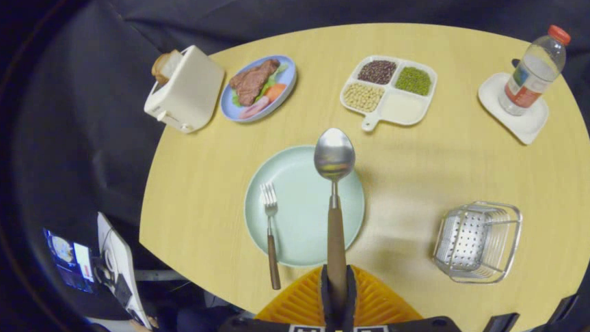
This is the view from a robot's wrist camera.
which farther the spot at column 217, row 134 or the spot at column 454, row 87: The spot at column 217, row 134
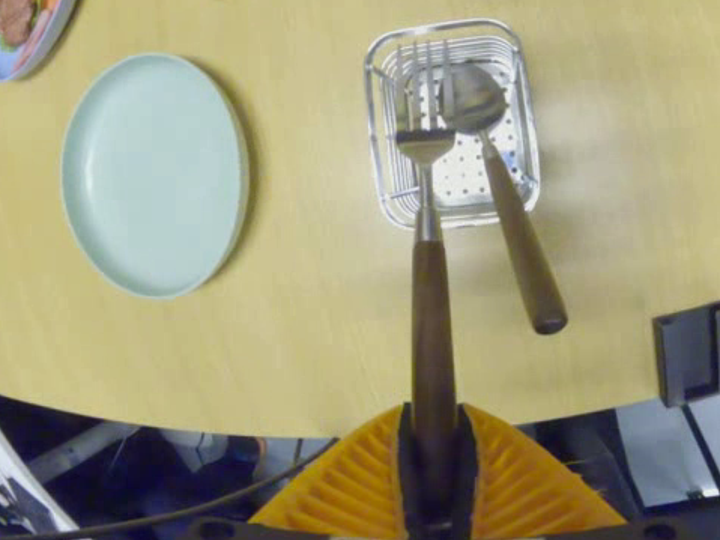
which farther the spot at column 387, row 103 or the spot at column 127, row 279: The spot at column 127, row 279
